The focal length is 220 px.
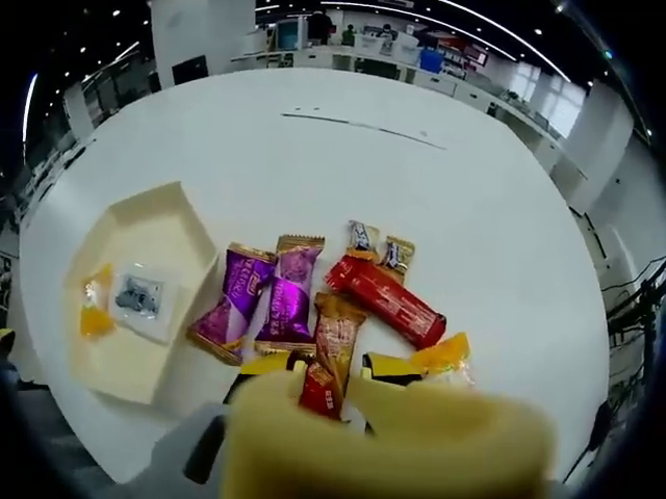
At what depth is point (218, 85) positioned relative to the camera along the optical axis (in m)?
0.543

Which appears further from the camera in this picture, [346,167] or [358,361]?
[346,167]

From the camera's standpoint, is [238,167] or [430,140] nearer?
[238,167]

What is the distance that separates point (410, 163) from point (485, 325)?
0.219 m

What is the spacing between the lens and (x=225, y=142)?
0.904 feet

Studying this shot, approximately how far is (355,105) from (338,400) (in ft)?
1.594

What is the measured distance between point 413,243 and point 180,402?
0.227 meters

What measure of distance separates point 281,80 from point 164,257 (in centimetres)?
66.0

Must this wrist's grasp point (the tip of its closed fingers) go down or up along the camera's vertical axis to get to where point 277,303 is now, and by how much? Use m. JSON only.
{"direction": "up", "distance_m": 0.025}

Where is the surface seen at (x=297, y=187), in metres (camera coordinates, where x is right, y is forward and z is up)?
(-0.033, 0.220, 0.070)

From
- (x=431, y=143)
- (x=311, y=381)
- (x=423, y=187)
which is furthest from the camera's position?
(x=431, y=143)

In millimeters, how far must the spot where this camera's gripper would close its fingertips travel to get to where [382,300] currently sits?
38

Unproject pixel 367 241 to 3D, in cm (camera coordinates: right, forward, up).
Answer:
(3.1, 17.2, 1.1)

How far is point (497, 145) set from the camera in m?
0.389

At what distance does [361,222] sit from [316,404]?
0.475ft

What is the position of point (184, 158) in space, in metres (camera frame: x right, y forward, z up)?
(-0.218, 0.256, 0.146)

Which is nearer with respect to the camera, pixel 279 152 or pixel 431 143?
pixel 279 152

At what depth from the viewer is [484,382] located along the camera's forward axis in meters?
0.120

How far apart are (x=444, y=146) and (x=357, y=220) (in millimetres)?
267

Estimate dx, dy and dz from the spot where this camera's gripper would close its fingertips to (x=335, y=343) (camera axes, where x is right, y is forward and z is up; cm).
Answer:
(-0.7, -0.2, 0.2)

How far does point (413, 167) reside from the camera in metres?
0.258

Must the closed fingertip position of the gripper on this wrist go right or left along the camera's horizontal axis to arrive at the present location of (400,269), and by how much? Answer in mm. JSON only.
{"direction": "right", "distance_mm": 43}

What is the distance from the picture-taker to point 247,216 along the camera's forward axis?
19.4 centimetres

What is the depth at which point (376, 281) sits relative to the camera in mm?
151

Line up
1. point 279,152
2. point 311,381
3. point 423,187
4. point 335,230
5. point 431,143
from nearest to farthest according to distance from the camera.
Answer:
point 311,381 < point 335,230 < point 423,187 < point 279,152 < point 431,143

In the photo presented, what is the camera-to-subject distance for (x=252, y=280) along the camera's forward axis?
14.1 cm

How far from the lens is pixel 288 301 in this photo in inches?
5.24
